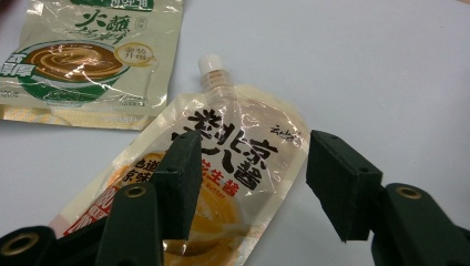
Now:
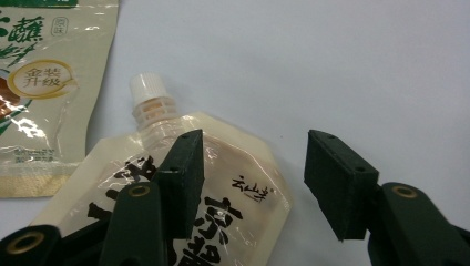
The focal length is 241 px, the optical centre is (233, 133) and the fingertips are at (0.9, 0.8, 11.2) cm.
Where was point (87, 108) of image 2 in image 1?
[165, 76]
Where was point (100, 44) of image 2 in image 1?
[171, 37]
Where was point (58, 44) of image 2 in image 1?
[141, 34]
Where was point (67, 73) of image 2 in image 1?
[150, 53]
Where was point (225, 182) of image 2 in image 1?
[265, 129]
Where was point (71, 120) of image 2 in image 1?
[155, 82]
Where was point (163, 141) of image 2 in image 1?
[221, 99]
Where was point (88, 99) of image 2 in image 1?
[165, 70]
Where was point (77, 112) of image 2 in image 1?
[158, 77]
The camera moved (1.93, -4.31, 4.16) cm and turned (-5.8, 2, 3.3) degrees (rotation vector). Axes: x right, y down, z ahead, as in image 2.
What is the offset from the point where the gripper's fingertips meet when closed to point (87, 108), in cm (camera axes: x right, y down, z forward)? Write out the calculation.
Match in image 1: (165, 76)
Lens distortion: small
Corrected for the turn = (165, 76) rotated by (5.8, -2, -3.3) degrees = (150, 53)
Disparity in x = 150 − 87 = 63 px
Pixels from centre = 150 − 233 = -83 px
Depth = (focal length × move right − pixels from centre × move ahead) ÷ disparity = (241 × 1.93 − (-83) × 4.16) ÷ 63 = (465.13 − (-345.28)) ÷ 63 = 810.41 ÷ 63 = 12.9 cm
Right of the camera = (x − centre x) × depth ÷ focal length = (87 − 233) × 12.9 ÷ 241 = -7.8 cm
Down from the camera = (y − centre y) × depth ÷ focal length = (108 − 133) × 12.9 ÷ 241 = -1.3 cm
Offset = (right, down, depth) − fingertips = (-7.8, -1.3, 12.9) − (0.9, 0.8, 11.2) = (-8.7, -2.1, 1.7) cm
Between the fingers? no
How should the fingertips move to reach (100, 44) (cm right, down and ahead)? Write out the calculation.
Match in image 1: (171, 37)
Lens distortion: small
Corrected for the turn = (171, 37) rotated by (5.8, -2, -3.3) degrees = (152, 11)
Disparity in x = 152 − 100 = 52 px
Pixels from centre = 152 − 233 = -81 px
Depth = (focal length × move right − pixels from centre × move ahead) ÷ disparity = (241 × 1.93 − (-81) × 4.16) ÷ 52 = (465.13 − (-336.96)) ÷ 52 = 802.09 ÷ 52 = 15.4 cm
Right of the camera = (x − centre x) × depth ÷ focal length = (100 − 233) × 15.4 ÷ 241 = -8.5 cm
Down from the camera = (y − centre y) × depth ÷ focal length = (44 − 133) × 15.4 ÷ 241 = -5.7 cm
Offset = (right, down, depth) − fingertips = (-8.5, -5.7, 15.4) − (0.9, 0.8, 11.2) = (-9.4, -6.5, 4.2) cm
Between the fingers? no
